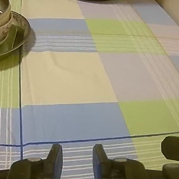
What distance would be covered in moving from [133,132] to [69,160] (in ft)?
0.389

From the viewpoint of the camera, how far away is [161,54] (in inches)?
22.20

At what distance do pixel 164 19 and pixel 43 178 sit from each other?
0.714 metres

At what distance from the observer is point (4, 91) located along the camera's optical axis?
1.363 feet

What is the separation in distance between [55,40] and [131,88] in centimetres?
20.9

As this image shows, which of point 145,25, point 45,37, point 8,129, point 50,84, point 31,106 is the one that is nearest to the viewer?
point 8,129

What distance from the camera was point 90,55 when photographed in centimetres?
52.0

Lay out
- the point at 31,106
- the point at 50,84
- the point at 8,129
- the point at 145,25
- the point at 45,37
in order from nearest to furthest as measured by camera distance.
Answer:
the point at 8,129, the point at 31,106, the point at 50,84, the point at 45,37, the point at 145,25

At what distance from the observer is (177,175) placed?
84mm

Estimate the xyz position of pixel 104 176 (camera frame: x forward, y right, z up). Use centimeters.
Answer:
(9.8, 0.7, -3.7)

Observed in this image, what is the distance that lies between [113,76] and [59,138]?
7.29 inches

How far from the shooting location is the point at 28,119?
1.249 feet

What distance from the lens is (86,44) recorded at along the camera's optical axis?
55.0cm

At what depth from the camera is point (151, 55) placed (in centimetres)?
55.7

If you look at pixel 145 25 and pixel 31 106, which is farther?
pixel 145 25

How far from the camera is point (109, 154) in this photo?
1.162ft

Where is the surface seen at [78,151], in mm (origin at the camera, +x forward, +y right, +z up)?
(352, -16, -93)

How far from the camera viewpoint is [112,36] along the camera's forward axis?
58.5cm

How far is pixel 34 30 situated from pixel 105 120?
0.301m

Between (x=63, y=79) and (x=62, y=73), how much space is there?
0.056 feet

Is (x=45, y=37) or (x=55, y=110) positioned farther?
(x=45, y=37)

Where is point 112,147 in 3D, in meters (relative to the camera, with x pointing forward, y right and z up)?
(0.365, 0.037, -0.091)

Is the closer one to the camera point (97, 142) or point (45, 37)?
point (97, 142)
